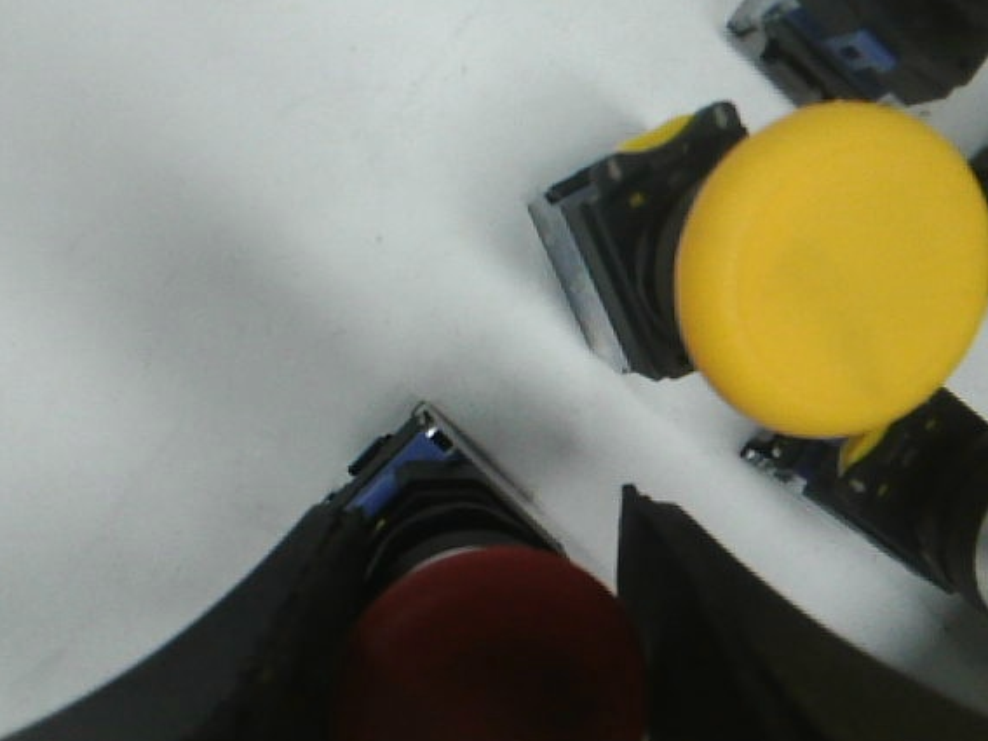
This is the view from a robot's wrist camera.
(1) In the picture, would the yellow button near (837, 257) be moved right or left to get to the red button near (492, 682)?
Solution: left
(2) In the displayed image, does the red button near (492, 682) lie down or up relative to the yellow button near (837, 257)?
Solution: down
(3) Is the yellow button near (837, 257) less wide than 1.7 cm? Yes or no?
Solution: no
